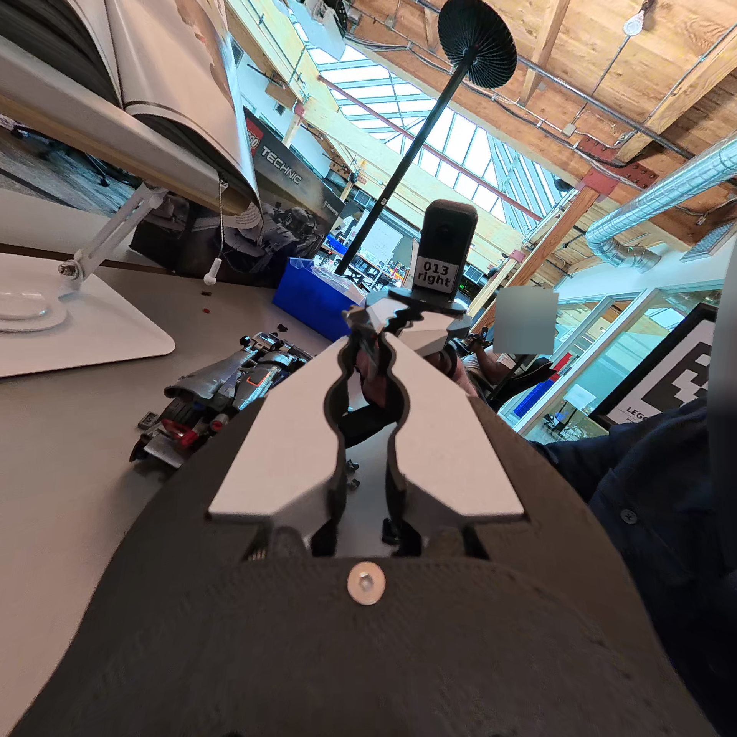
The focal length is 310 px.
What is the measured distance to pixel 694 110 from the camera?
269.2 centimetres

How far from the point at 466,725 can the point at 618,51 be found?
14.343 feet

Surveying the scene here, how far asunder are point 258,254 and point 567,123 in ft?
14.747

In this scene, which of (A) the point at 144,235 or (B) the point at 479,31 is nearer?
(A) the point at 144,235

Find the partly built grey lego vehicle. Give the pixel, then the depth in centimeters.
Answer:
[223,382], 20.4 centimeters

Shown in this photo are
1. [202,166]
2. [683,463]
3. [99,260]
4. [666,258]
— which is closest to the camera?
[202,166]

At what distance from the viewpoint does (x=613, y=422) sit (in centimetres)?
69.3

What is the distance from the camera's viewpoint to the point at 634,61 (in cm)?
266.5

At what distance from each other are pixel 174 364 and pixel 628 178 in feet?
15.588

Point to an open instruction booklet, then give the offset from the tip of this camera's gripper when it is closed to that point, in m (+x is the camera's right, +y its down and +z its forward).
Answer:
(167, 79), offset (-0.140, -0.186, 0.064)

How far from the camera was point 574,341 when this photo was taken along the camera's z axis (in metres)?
4.759

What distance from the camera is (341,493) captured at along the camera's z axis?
0.077 metres

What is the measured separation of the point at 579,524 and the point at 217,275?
0.642 m

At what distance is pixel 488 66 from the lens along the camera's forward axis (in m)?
1.402

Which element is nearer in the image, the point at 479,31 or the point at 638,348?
the point at 479,31

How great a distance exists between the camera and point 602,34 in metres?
2.628

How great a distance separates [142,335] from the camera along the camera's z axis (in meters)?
0.318

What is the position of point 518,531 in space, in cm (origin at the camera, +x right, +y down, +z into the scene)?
(2.9, 3.2, 6.0)

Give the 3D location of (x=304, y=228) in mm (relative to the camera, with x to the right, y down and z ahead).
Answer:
(-144, -317, 699)
